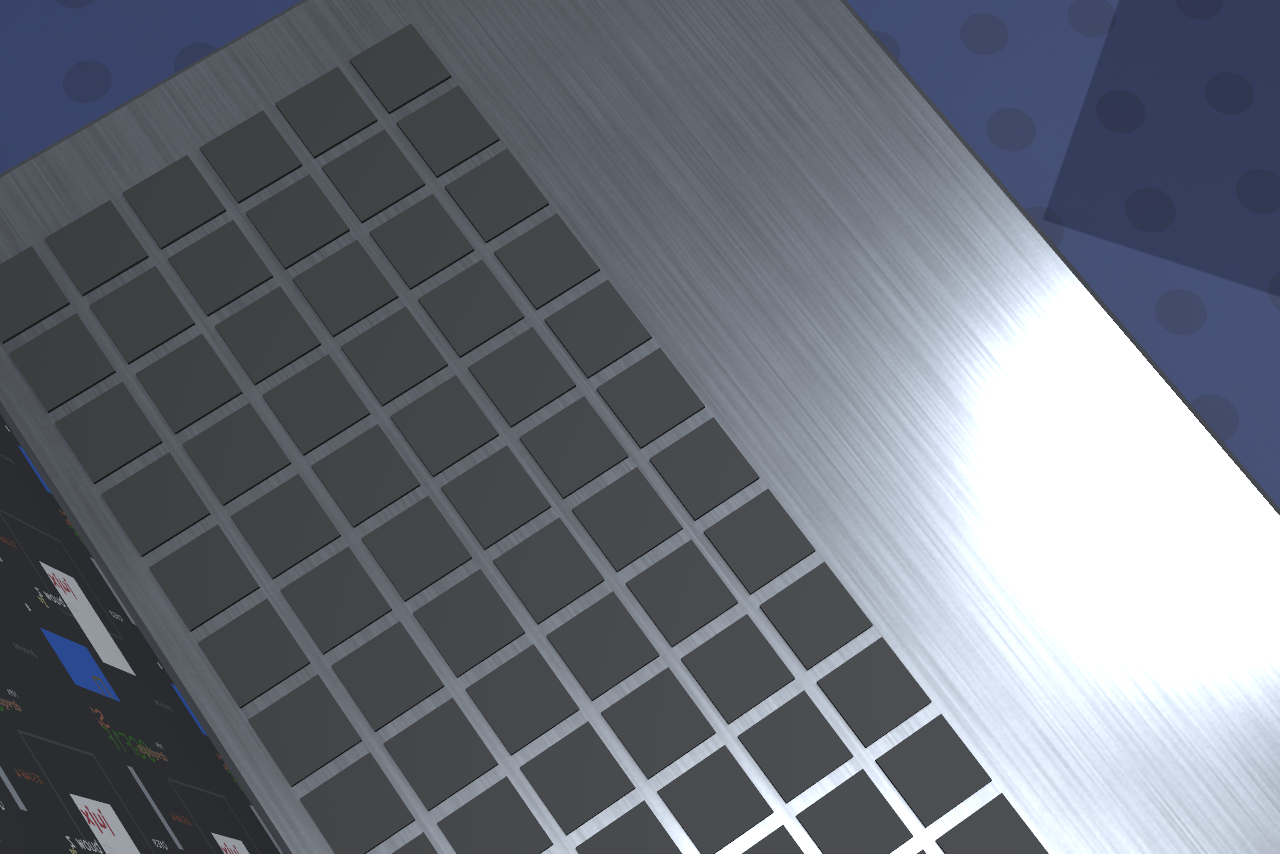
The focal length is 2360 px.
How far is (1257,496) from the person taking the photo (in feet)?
1.558

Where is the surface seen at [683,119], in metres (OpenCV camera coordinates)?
(0.009, -0.066, 0.508)

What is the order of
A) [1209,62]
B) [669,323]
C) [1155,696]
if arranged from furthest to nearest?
[1209,62] > [669,323] > [1155,696]

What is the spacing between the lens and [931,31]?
530 millimetres

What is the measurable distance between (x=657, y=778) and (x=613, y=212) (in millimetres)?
123

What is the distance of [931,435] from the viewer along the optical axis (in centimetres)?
48.0

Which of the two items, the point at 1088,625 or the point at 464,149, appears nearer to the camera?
the point at 1088,625

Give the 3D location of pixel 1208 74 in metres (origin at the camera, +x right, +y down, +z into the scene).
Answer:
(0.127, -0.079, 0.526)

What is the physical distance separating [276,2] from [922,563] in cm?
19.6

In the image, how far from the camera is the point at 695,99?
510mm

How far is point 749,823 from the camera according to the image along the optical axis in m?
0.449

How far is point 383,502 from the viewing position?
1.555 ft

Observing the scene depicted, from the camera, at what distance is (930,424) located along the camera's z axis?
0.481 metres

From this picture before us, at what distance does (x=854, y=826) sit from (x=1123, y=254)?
14.3 centimetres

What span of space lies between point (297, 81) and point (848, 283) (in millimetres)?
128

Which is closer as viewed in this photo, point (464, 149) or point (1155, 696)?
point (1155, 696)

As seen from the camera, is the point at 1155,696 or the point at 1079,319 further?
the point at 1079,319

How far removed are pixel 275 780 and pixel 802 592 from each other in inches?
4.29

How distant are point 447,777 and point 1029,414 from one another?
0.139 m

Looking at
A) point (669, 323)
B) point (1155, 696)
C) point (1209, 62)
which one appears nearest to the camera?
point (1155, 696)

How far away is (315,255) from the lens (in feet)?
1.628

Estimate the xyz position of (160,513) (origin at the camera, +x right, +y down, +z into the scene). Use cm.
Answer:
(-9.6, 1.7, 47.3)

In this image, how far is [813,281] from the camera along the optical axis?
494 millimetres
